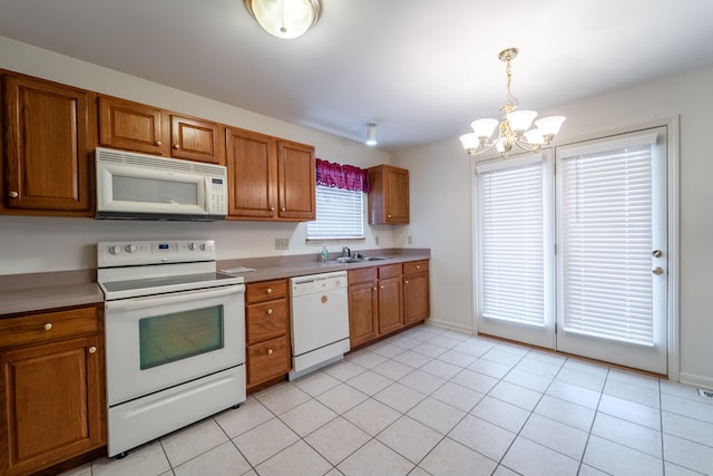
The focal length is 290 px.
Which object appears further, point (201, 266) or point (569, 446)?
point (201, 266)

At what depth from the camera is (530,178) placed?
3.05 meters

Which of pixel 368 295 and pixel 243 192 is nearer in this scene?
pixel 243 192

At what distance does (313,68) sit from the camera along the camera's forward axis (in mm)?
2104

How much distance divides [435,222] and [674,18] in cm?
255

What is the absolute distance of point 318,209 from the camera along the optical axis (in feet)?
11.2

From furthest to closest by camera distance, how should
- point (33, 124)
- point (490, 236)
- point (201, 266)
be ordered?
point (490, 236), point (201, 266), point (33, 124)

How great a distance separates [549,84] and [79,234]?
12.1 feet

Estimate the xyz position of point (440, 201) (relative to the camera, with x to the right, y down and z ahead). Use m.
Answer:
(1.10, -0.48, 3.78)

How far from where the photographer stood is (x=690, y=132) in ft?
7.43

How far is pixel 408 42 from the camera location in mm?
1850

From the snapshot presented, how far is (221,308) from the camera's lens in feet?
6.61

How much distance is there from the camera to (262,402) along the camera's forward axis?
217cm

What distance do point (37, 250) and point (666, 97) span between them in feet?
15.4

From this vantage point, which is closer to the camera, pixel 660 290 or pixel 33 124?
pixel 33 124

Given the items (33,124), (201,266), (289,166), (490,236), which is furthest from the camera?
(490,236)

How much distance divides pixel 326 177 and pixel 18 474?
9.78ft

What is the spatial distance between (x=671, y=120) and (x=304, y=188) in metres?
3.12

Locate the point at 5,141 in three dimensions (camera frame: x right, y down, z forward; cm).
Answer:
(-190, -53, 157)

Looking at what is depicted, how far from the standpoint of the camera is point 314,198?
2.98m

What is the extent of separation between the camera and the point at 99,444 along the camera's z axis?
1.59m

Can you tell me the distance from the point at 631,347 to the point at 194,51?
413 centimetres

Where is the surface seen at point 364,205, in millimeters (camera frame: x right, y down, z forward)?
(113, -436, 3922)
